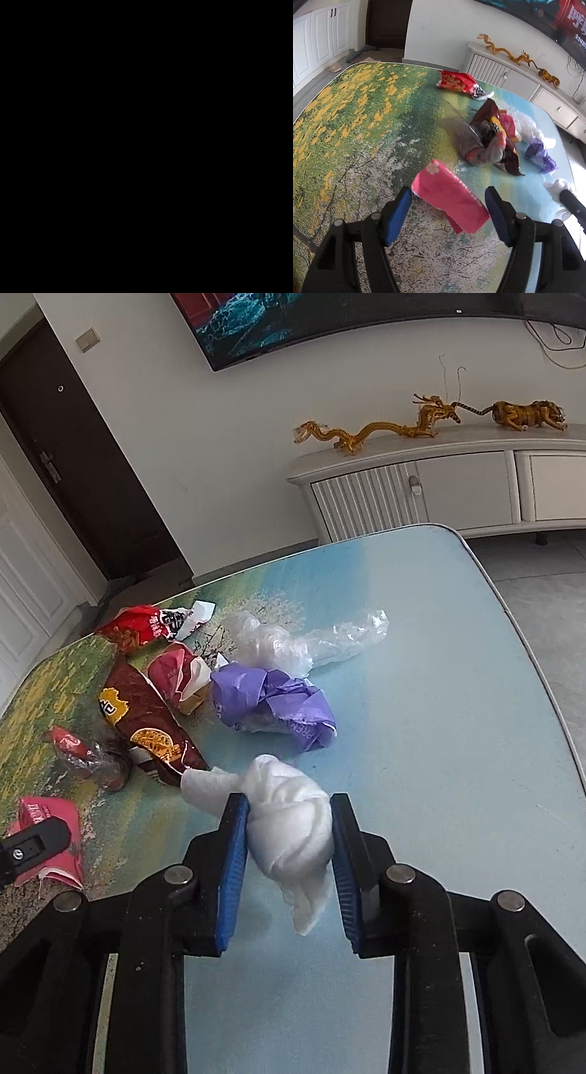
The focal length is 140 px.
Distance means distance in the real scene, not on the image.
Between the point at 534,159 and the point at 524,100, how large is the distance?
0.689 ft

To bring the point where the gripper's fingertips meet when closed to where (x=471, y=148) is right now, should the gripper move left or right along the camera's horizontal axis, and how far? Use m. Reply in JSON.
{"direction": "right", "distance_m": 0.029}

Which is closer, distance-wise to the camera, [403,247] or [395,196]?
[403,247]

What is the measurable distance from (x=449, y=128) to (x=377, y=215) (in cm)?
14.7

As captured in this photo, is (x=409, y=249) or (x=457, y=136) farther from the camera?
(x=457, y=136)

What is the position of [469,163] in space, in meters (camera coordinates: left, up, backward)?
(-0.037, -0.021, -0.163)

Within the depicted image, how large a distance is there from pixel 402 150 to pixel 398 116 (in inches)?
2.38

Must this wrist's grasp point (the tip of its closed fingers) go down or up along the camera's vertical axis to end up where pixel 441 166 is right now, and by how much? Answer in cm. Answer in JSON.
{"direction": "up", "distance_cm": 2.4}

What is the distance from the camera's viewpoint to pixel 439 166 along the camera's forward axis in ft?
0.361

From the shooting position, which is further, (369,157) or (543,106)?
(543,106)

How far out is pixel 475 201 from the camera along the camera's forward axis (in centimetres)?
10.5

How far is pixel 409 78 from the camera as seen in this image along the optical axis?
254mm

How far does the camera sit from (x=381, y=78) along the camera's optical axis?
0.800 feet

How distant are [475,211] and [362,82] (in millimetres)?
295

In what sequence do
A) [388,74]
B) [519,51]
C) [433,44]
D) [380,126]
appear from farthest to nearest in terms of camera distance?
[433,44] > [519,51] > [388,74] > [380,126]

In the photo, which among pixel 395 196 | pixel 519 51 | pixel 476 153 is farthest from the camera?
pixel 519 51

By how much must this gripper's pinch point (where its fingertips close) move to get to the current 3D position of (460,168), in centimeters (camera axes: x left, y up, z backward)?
(-1.5, 1.4, -3.0)

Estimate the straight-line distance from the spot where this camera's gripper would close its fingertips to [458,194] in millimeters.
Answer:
23

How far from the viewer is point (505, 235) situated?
2.46 inches

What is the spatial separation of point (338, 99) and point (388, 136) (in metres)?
0.146

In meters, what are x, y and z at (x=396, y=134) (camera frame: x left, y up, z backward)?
(0.055, 0.015, -0.172)

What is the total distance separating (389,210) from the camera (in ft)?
0.263

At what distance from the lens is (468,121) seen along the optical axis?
208 millimetres

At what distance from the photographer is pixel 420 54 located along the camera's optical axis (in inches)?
44.51

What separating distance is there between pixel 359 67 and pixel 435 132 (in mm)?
290

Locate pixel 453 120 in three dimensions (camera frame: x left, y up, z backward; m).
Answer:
(-0.020, 0.039, -0.202)

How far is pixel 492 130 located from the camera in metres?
0.155
